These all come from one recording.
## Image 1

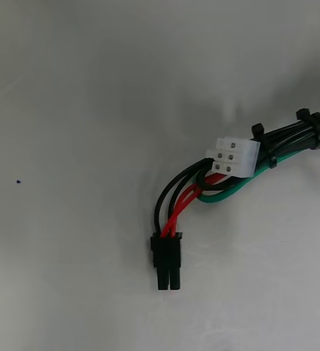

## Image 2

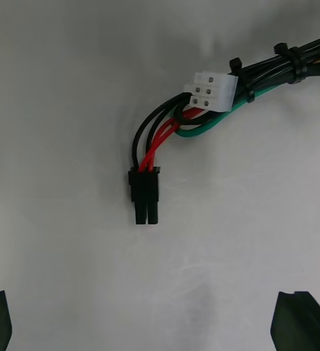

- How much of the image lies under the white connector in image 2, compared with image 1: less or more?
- more
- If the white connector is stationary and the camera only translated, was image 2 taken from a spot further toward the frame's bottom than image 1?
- yes
